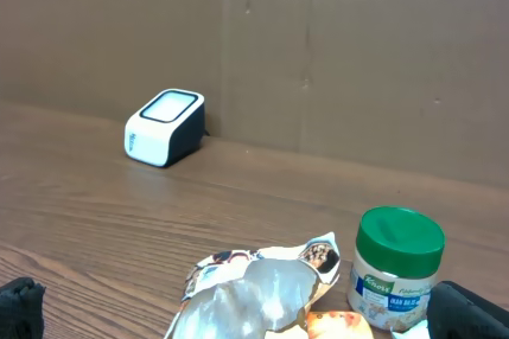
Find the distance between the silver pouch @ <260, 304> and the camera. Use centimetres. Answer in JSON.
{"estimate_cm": 28.6}
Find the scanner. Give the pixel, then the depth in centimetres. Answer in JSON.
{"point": [166, 128], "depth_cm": 56.8}
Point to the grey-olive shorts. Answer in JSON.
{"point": null}
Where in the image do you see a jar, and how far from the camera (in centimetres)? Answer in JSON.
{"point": [399, 260], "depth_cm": 28.5}
